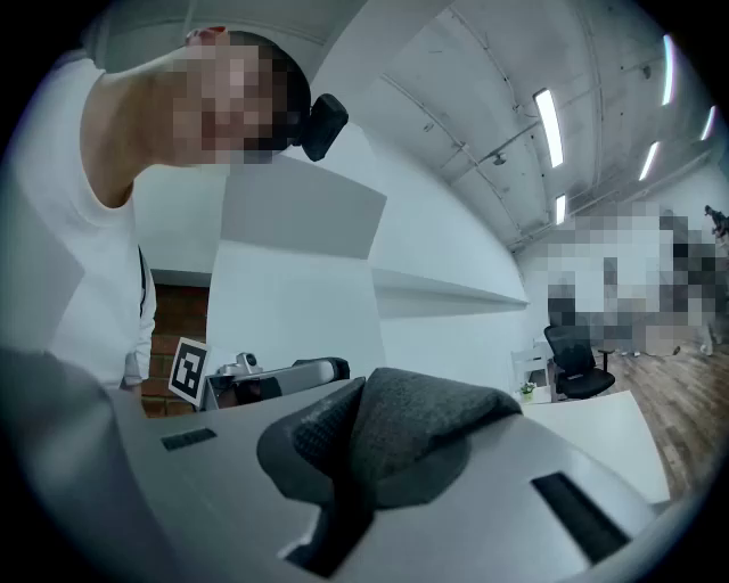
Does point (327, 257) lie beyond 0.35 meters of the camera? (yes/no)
yes
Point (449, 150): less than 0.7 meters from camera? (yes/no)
no
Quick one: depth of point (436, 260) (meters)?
0.90 meters
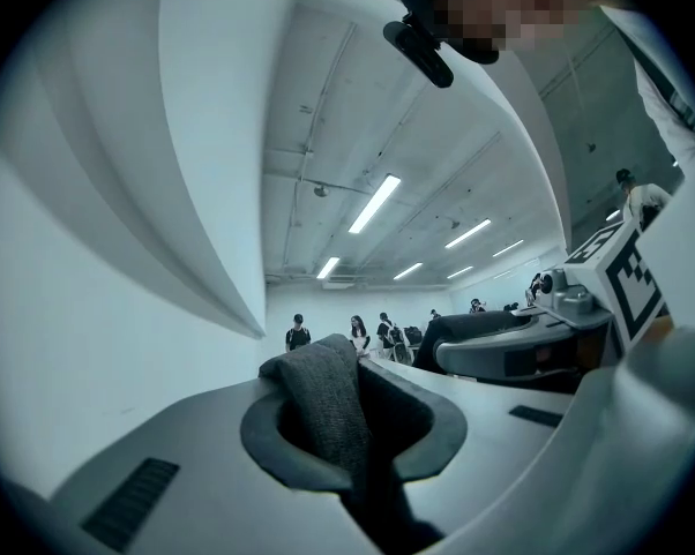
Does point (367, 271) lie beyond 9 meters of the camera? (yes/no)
no
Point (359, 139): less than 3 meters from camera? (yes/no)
yes
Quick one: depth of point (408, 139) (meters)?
1.98 meters
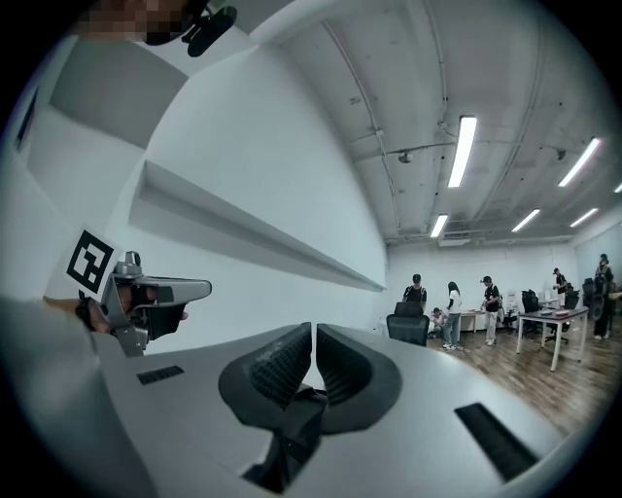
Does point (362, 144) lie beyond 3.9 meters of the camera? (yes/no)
no
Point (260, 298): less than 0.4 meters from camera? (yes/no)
no
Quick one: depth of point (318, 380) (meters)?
1.16 meters
